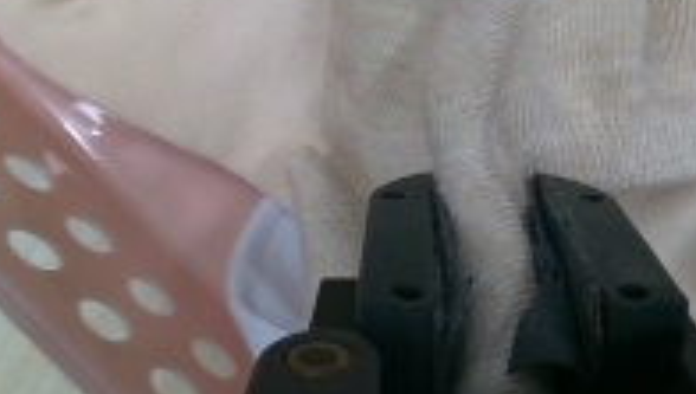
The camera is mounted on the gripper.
the beige sock at (545, 26) depth value ... 96 millimeters.
camera range to the point at (594, 189) ... 90 millimeters.
closer one (the point at (523, 204), the point at (250, 204)) ... The point at (523, 204).
which nearer the point at (680, 79) or the point at (182, 335) ... The point at (680, 79).
